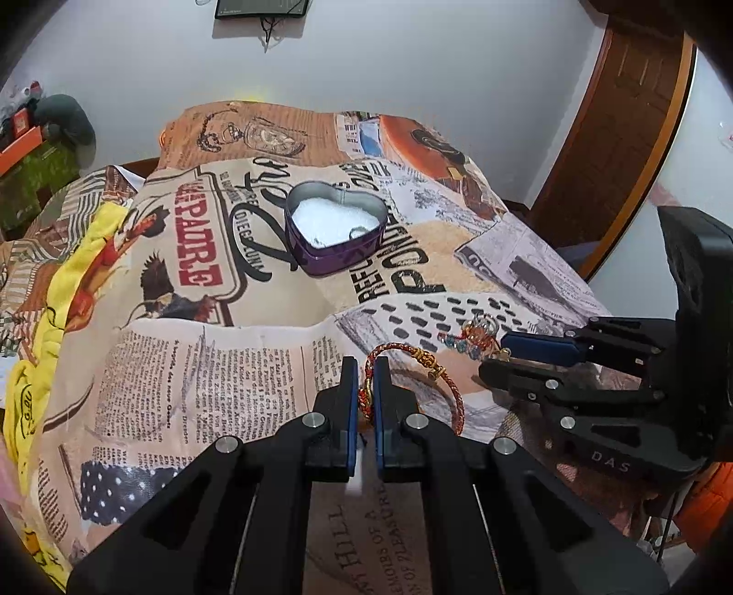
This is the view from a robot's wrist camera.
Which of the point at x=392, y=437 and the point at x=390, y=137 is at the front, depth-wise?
The closer one is the point at x=392, y=437.
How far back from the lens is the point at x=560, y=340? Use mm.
144 millimeters or so.
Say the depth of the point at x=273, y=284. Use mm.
The depth is 230 millimeters.
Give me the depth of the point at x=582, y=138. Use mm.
The depth is 1328 millimeters.
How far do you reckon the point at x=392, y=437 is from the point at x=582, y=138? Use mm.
I'd say 2280 millimeters.
